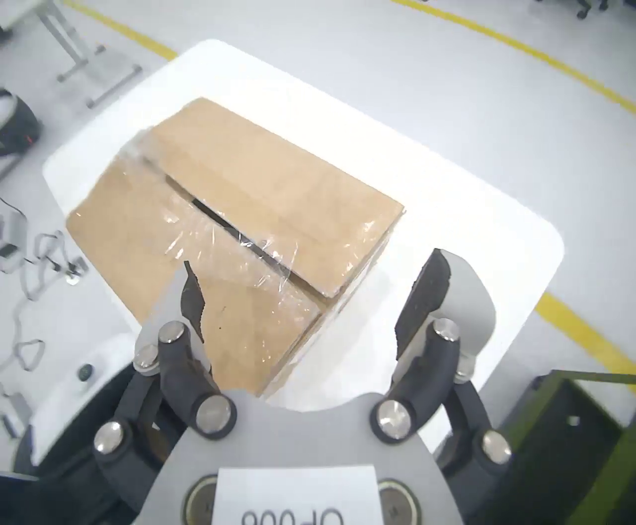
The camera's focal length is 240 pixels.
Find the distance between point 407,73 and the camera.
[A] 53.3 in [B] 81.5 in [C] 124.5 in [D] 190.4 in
A

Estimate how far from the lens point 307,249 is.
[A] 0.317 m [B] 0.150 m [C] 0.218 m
C

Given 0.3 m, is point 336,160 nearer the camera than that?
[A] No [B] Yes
A

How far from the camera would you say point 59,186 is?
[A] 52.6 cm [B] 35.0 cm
A

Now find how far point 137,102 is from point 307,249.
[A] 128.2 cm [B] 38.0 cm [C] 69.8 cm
C

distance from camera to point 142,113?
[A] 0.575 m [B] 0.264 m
A

